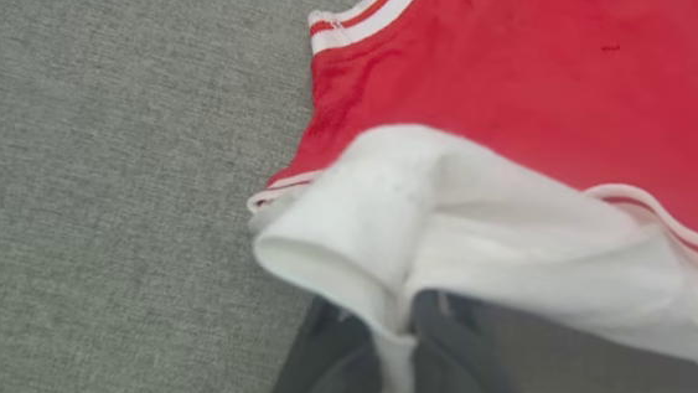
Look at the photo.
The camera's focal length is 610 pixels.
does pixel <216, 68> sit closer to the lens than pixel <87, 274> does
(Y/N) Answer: N
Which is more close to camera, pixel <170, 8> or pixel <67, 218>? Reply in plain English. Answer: Pixel <67, 218> is in front.
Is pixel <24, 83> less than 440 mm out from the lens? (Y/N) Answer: Y
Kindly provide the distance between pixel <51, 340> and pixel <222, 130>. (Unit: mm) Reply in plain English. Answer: Somewhere around 80 mm.
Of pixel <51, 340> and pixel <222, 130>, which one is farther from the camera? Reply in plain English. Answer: That would be pixel <222, 130>.
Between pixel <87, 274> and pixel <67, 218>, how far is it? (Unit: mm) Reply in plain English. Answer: I get 18 mm.
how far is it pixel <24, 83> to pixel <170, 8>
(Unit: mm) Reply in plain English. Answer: It comes to 56 mm.
